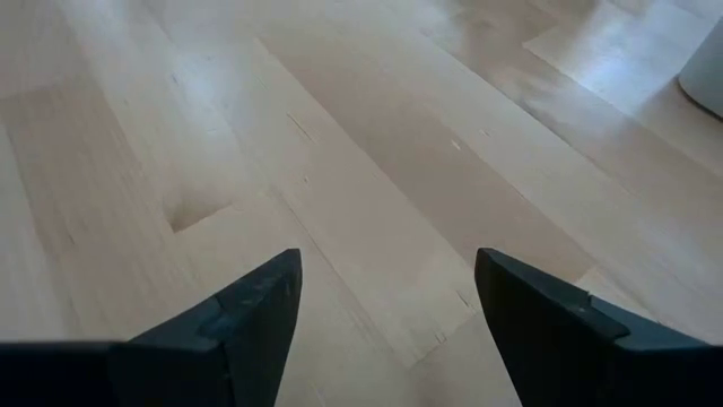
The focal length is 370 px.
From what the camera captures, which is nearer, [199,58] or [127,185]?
[127,185]

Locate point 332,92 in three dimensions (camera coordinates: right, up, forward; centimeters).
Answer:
(-1.7, 6.6, 21.7)

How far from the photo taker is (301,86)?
0.22m

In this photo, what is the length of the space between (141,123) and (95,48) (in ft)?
0.30

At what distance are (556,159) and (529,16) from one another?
0.14 m

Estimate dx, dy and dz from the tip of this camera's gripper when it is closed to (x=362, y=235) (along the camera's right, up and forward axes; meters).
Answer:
(-0.010, 0.004, 0.055)

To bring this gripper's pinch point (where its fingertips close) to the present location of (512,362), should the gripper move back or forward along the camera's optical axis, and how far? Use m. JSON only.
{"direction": "back", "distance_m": 0.025}

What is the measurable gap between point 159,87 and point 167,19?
0.08m

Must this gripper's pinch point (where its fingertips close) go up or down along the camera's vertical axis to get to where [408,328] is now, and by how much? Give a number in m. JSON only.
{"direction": "down", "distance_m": 0.030}

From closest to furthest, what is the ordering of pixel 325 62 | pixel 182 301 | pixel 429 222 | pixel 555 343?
1. pixel 555 343
2. pixel 182 301
3. pixel 429 222
4. pixel 325 62

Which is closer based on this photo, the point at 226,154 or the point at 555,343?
the point at 555,343

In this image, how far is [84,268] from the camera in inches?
6.11

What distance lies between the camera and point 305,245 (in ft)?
0.53

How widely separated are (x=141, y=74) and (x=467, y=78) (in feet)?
0.67

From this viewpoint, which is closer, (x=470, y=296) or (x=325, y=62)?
(x=470, y=296)

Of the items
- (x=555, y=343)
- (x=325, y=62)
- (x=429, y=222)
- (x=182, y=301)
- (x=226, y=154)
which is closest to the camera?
(x=555, y=343)

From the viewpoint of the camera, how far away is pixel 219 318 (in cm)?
6.3

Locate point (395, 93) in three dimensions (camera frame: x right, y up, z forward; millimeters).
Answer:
(21, 65, 217)

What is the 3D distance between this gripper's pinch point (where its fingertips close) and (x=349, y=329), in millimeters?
46

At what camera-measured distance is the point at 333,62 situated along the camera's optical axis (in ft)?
0.77

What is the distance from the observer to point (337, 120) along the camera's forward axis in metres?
0.20

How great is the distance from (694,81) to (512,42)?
10.6cm

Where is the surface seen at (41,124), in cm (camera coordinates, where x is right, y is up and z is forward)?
(-17.9, 4.4, 20.3)

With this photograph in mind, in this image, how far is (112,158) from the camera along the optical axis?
0.620 feet

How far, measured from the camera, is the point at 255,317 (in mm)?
66

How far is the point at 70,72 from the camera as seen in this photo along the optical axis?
22.8cm

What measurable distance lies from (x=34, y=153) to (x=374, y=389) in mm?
209
